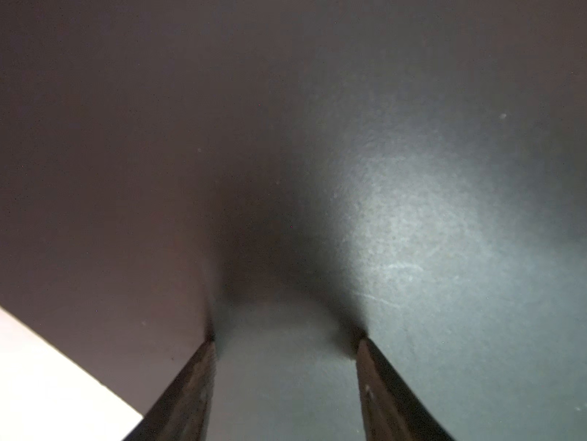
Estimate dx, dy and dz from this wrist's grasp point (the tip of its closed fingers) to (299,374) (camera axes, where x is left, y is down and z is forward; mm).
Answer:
(-8, 10, 9)

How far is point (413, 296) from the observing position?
0.294 feet

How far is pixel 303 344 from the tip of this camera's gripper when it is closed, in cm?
1.0

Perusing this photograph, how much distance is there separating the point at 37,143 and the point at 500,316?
157 mm

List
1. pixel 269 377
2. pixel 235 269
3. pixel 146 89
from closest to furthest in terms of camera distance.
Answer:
pixel 146 89
pixel 235 269
pixel 269 377

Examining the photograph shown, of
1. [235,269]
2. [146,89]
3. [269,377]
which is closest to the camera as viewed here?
[146,89]

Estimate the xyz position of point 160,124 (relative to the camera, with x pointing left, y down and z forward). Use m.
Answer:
(0.035, -0.024, 0.063)

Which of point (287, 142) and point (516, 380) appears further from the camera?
point (516, 380)

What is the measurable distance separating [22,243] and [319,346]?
0.106 meters

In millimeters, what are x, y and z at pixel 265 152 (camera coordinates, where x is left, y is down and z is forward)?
(8, -17, 67)

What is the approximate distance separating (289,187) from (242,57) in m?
0.033

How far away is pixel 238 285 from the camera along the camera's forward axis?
0.277 feet

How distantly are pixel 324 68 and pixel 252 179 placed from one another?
32 mm

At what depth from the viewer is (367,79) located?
0.061 m

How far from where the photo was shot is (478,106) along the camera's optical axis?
2.55 inches

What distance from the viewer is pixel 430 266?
3.34 inches

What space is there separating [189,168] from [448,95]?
0.070 metres

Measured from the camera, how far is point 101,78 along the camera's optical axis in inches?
2.28

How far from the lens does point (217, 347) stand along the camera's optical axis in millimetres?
96

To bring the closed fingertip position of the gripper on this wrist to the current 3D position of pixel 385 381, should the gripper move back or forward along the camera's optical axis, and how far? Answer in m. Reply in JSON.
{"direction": "back", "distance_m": 0.021}

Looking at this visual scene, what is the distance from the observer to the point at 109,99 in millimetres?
60

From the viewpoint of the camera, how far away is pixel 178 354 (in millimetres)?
96

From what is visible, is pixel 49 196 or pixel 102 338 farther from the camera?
pixel 102 338

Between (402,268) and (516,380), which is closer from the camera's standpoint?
(402,268)

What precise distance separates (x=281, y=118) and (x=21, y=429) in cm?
17.8

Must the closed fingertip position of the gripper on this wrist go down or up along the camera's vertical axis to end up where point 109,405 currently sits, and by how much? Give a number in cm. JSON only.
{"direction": "down", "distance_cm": 2.8}

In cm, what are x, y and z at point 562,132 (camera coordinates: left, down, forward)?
(-7.1, -2.2, 6.9)
